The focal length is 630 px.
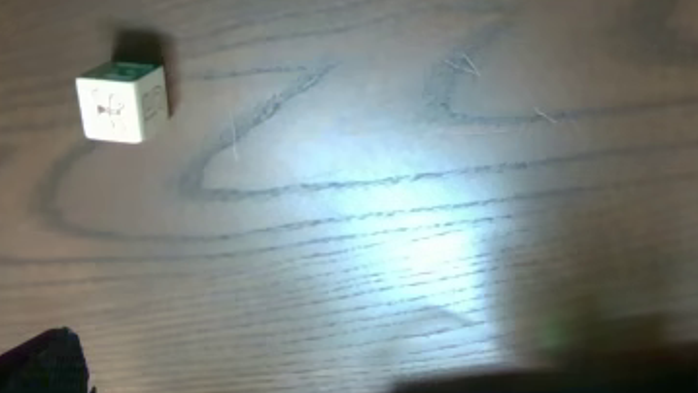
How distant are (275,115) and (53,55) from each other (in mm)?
120

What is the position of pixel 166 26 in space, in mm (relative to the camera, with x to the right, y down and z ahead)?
(-87, -82, 302)

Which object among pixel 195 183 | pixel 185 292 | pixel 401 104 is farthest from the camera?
pixel 185 292

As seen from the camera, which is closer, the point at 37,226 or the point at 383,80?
the point at 383,80

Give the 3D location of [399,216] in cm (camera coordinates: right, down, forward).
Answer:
(2.6, 1.0, 32.2)

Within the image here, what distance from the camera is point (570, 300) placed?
0.32 meters

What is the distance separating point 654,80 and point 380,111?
4.83 inches

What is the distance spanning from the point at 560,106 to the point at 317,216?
0.14 m

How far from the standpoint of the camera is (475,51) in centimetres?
27.3

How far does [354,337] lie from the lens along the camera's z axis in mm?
365

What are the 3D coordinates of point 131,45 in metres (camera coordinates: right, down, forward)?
(-0.107, -0.074, 0.311)

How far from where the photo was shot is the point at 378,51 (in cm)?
28.4

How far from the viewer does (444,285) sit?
335 millimetres

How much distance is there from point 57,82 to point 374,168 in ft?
0.56

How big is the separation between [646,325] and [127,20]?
11.81 inches

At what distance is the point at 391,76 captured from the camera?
0.944 ft

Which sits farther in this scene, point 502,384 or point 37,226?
point 37,226

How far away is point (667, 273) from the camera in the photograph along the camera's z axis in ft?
0.99

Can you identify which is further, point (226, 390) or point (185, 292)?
point (226, 390)

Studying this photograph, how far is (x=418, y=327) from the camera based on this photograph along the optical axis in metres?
0.35

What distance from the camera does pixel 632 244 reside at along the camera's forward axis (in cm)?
29.9

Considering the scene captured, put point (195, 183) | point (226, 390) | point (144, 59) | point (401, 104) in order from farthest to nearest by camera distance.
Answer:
point (226, 390) > point (195, 183) > point (144, 59) > point (401, 104)

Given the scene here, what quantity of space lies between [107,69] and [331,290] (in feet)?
0.53
